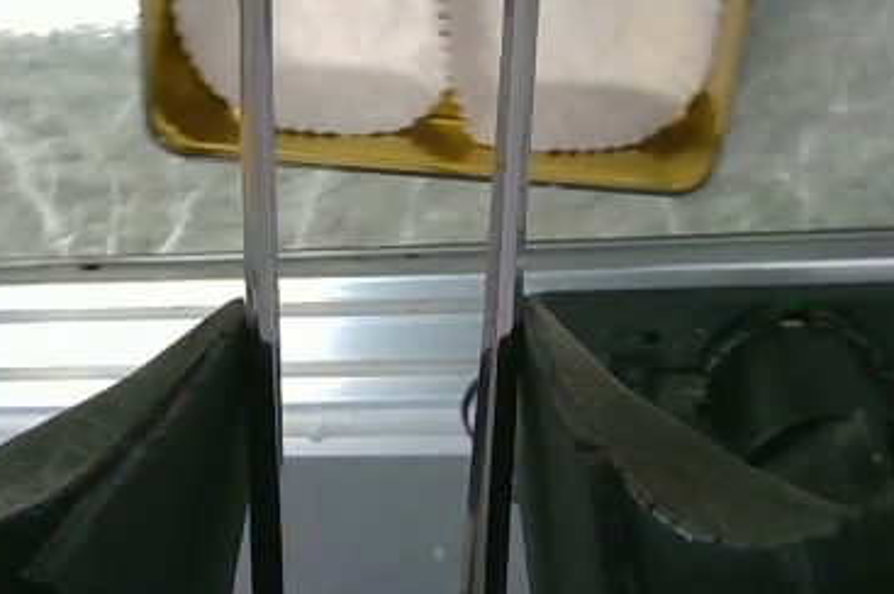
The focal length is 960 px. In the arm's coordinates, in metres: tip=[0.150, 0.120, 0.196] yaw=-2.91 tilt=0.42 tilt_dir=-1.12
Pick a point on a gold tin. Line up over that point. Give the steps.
Gold tin: pixel (422, 142)
Where the gripper would land: (455, 29)
Offset right in the picture ≈ -0.011 m
Offset up in the picture ≈ -0.037 m
Picture right, in the arm's axes = (cos(yaw), sin(yaw)) = (cos(-2.91), sin(-2.91)) = (-0.973, -0.230)
Picture up, in the arm's axes = (-sin(yaw), cos(yaw)) = (0.230, -0.973)
Move = offset right × picture right + offset up × picture up = -0.011 × (-0.973, -0.230) + (-0.037) × (0.230, -0.973) = (0.002, 0.039) m
New position = tip + move = (0.150, 0.120) + (0.002, 0.039) = (0.152, 0.159) m
Distance to move = √(0.002² + 0.039²) = 0.039 m
Lined up to begin with (within 0.02 m)? 0.039 ≥ 0.02, so no
